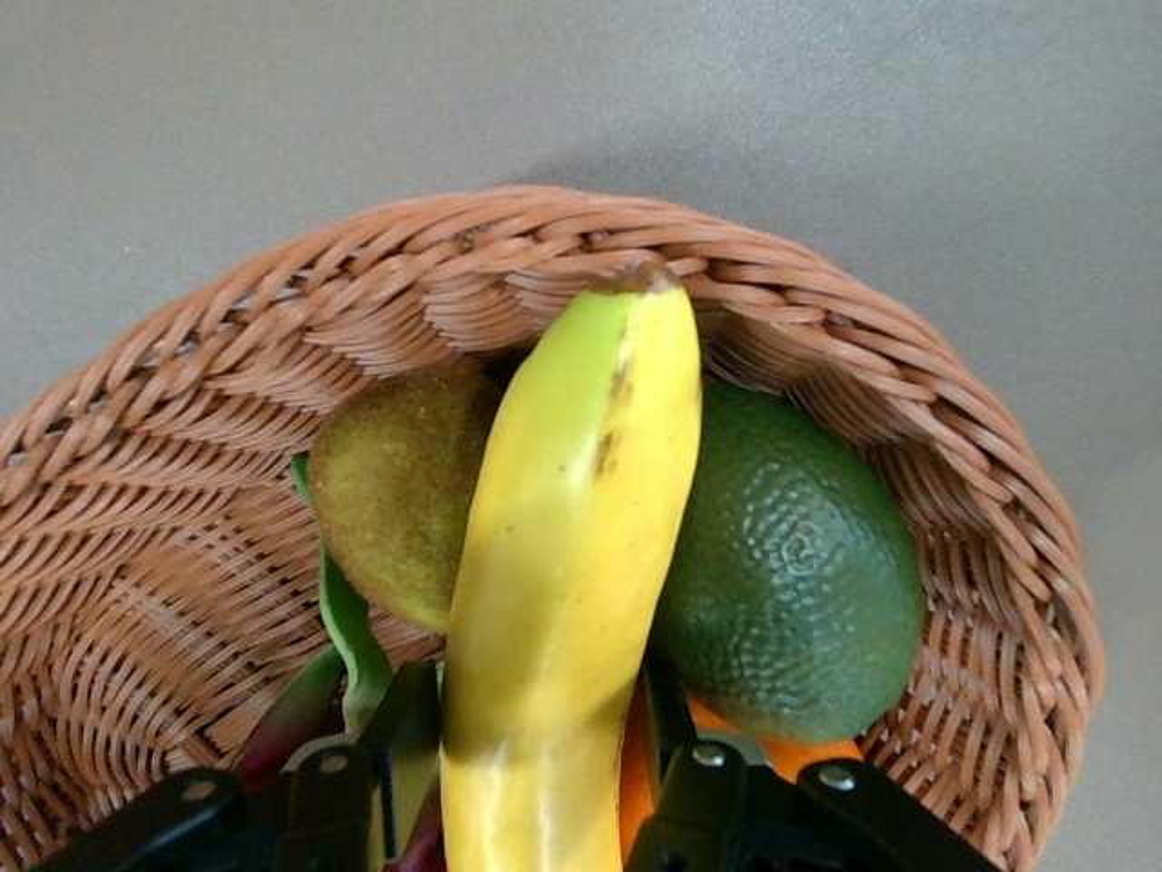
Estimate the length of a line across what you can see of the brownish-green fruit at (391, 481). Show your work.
Physical span ≈ 5.4 cm
Edges: (364, 596), (419, 370)
Span in pixels = √((419 - 364)² + (596 - 370)²) = 233 px
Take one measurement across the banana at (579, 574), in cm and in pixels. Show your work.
Physical span ≈ 3.8 cm
Edges: (464, 553), (660, 590)
Span in pixels = √((660 - 464)² + (590 - 553)²) = 199 px
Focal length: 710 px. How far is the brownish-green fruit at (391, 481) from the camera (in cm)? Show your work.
Distance from the camera = focal length · physical span / span in pixels = 710 · 5.4 / 233 = 16.5 cm
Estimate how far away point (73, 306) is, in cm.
19.9
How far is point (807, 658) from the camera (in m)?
0.141
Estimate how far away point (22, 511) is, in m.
0.157
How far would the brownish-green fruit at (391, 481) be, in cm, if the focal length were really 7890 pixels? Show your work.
Distance from the camera = focal length · physical span / span in pixels = 7890 · 5.4 / 233 = 182.9 cm
